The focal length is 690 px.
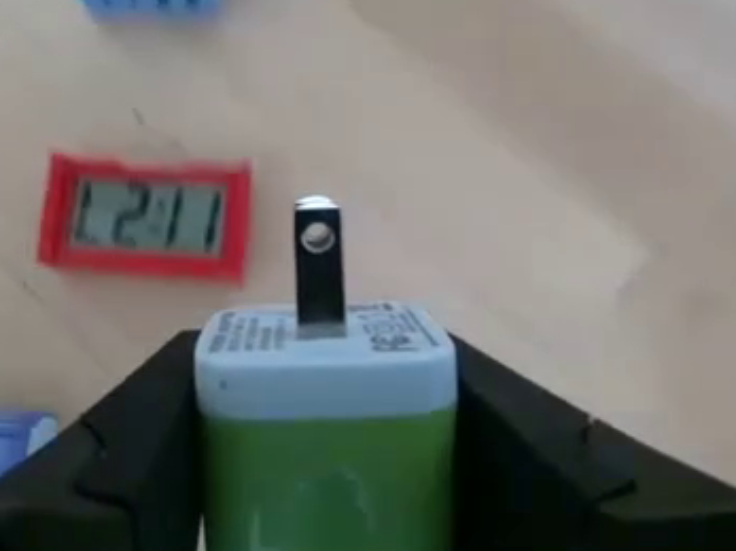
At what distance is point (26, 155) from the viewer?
0.698 feet

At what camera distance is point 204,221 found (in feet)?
0.67

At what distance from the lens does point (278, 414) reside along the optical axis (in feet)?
0.26

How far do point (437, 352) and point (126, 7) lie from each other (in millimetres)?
187

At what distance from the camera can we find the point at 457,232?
0.22m

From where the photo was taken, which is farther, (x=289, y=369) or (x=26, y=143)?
(x=26, y=143)

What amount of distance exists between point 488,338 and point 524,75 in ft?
0.28

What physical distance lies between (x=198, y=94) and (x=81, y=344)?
0.09 metres

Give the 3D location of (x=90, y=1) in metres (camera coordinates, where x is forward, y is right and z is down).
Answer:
(0.210, -0.090, -0.089)

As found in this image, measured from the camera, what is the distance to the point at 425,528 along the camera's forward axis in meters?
0.08

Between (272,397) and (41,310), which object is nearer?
(272,397)

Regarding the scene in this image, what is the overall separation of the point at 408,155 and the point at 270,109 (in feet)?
0.15

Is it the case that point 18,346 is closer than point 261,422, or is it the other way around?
point 261,422

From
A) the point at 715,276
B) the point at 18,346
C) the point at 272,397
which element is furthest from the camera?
the point at 715,276

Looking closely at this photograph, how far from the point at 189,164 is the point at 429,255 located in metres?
0.08

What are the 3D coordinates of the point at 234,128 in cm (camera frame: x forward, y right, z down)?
(22.1, -4.4, -4.8)

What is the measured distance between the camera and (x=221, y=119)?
0.22m

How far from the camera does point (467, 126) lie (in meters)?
0.23

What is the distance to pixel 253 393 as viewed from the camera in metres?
0.08

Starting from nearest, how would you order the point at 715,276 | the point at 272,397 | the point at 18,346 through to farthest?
the point at 272,397
the point at 18,346
the point at 715,276

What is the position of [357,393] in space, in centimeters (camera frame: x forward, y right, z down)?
(8.0, -0.2, 1.3)

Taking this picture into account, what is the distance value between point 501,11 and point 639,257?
9.1 centimetres

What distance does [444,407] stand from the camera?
0.08 m
